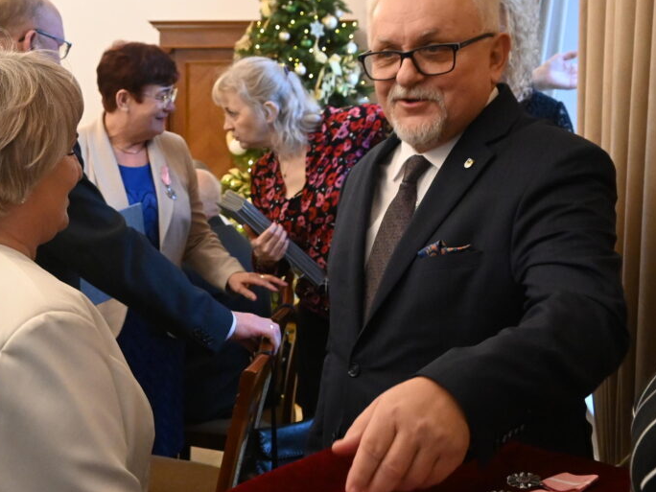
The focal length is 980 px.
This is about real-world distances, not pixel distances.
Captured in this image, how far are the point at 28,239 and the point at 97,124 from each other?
1876 millimetres

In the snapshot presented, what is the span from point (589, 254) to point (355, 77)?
4.96m

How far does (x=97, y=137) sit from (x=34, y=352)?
2.11 meters

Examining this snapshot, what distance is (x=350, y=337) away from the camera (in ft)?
6.84

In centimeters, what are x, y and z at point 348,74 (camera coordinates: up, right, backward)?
(113, 12, -656)

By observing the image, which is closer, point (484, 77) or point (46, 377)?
point (46, 377)

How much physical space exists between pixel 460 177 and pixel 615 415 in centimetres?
87

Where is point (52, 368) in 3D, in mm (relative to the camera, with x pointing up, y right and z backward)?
(-178, -397, -1366)

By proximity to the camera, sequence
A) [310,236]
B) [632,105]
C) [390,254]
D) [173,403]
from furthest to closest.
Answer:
1. [310,236]
2. [173,403]
3. [632,105]
4. [390,254]

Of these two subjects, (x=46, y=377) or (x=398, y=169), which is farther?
(x=398, y=169)

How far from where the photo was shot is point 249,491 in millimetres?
1322

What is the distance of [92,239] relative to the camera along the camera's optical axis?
2.58 meters

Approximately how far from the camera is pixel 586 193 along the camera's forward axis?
6.11ft

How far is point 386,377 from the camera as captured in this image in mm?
1969

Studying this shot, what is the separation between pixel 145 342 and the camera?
307cm

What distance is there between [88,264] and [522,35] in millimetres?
1294

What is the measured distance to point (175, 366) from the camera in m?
3.13

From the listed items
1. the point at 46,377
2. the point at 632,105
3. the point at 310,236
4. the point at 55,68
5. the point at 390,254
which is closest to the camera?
the point at 46,377

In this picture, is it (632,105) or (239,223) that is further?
(239,223)

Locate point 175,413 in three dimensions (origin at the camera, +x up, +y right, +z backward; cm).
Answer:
(-55, -50, -316)

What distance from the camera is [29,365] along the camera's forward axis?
134 centimetres

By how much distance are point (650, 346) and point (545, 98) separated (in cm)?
78

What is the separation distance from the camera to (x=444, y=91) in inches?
80.3
